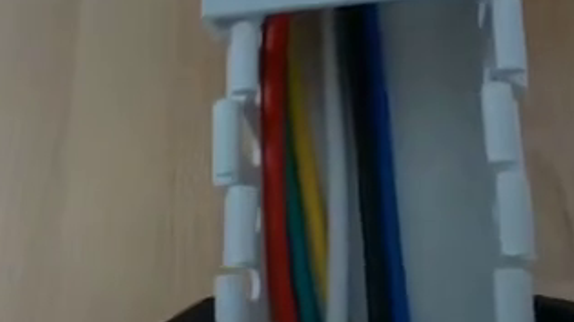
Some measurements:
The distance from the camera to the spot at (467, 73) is 12.2 cm.
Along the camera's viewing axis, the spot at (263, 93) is 11.0 cm out.
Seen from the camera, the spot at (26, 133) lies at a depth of 16.1 cm.
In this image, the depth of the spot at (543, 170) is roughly 12.6 cm.
